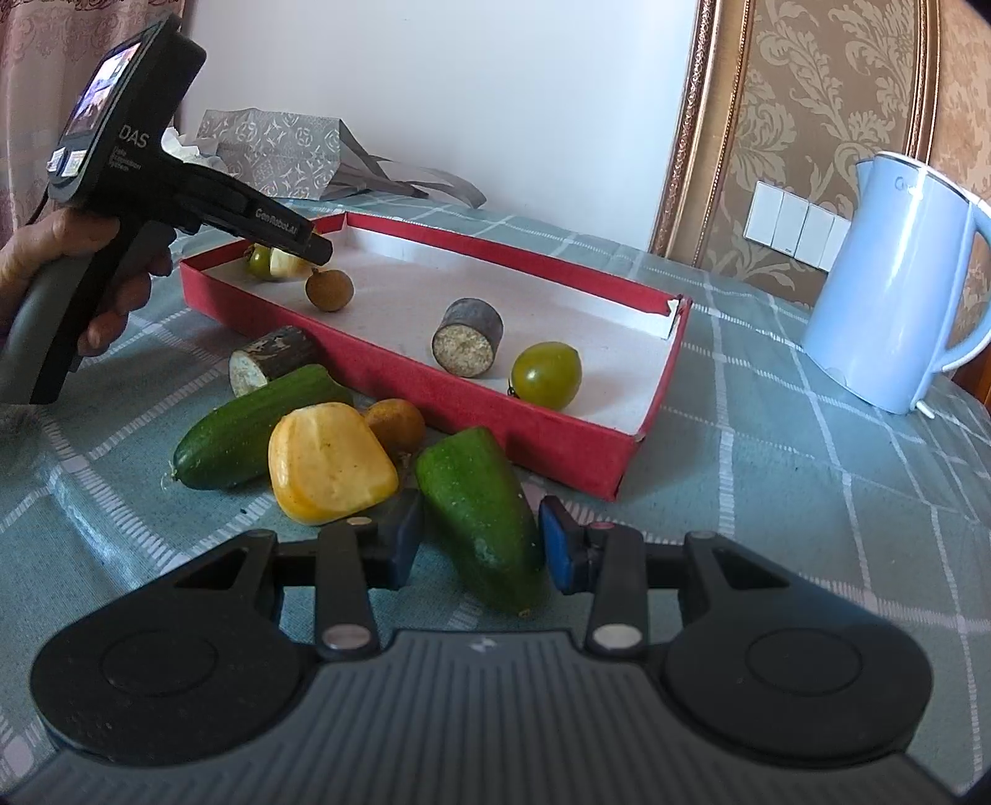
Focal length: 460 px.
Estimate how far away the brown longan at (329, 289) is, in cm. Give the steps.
Real size ≈ 2.8 cm
Endpoints: (327, 312), (331, 269)
Size in pixels = √((331 - 327)² + (312 - 269)²) = 43 px
Distance from the camera = focal length × real size / size in pixels = 460 × 2.8 / 43 = 30.0 cm
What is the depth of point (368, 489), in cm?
15.4
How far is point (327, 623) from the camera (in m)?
0.060
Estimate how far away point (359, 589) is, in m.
0.070
